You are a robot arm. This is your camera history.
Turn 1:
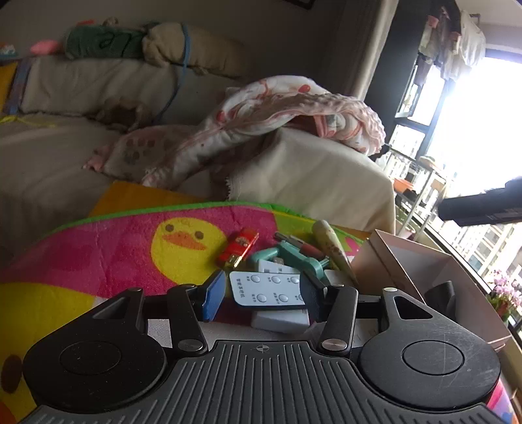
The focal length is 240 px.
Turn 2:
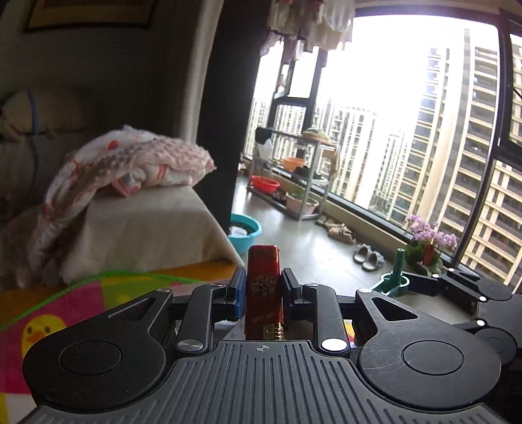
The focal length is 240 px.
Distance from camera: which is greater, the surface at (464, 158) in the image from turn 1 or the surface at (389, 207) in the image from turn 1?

Looks like the surface at (464, 158) in the image from turn 1.

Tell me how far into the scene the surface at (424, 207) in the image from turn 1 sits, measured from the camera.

It's roughly 188.9 centimeters from the lens.

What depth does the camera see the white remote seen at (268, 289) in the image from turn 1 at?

It's about 20.2 centimeters away.

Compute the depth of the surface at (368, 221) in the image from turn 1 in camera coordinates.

46.9 centimeters.

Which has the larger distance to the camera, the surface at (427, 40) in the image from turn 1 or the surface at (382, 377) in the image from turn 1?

The surface at (427, 40) in the image from turn 1 is further.

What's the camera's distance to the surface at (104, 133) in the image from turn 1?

Depth: 60.9 centimeters.

